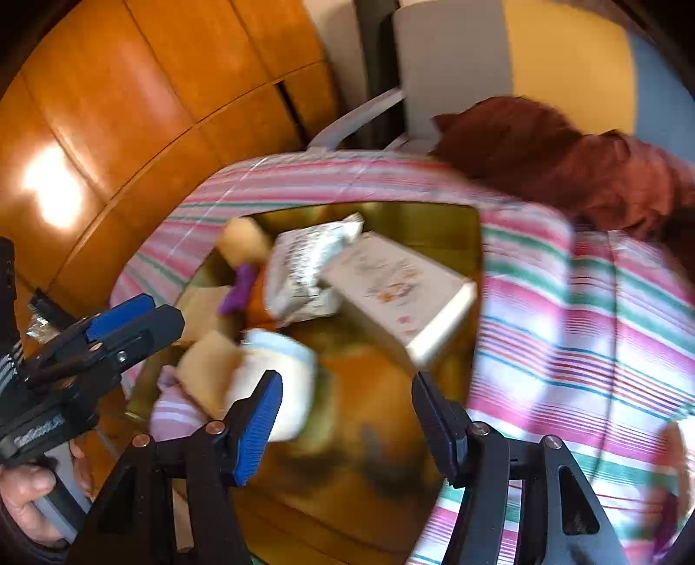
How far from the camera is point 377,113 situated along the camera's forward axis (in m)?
0.639

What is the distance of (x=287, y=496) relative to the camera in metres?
0.157

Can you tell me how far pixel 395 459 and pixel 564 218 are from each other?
0.291m

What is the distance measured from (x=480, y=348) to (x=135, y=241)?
0.931m

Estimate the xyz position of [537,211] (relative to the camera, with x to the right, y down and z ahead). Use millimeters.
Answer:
(205, -101, 220)

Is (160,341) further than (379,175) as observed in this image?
No

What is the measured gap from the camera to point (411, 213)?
0.215m

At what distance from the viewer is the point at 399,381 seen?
0.606 ft

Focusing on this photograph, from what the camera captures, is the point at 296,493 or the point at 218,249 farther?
the point at 218,249

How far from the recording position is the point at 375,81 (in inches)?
28.66

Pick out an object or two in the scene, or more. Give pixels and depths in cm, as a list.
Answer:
- white sock (295, 384): 16.7 cm

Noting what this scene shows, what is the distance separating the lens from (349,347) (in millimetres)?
213

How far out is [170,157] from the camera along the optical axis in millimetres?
630

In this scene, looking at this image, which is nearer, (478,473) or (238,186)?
(478,473)

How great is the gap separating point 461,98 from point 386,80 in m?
0.309

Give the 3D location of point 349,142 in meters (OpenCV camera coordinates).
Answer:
(0.012, -0.824, 1.178)

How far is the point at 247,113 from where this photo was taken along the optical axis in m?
0.768

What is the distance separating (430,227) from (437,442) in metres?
0.184
